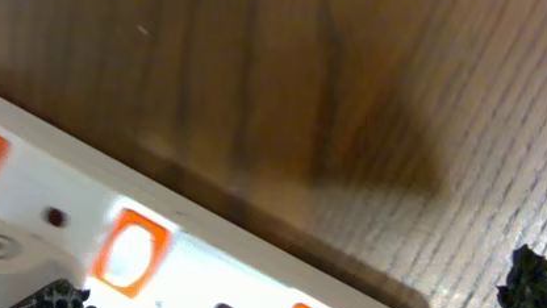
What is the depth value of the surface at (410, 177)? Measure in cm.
11.9
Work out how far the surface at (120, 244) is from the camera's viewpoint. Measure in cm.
11.8
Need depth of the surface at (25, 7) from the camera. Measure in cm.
13.4
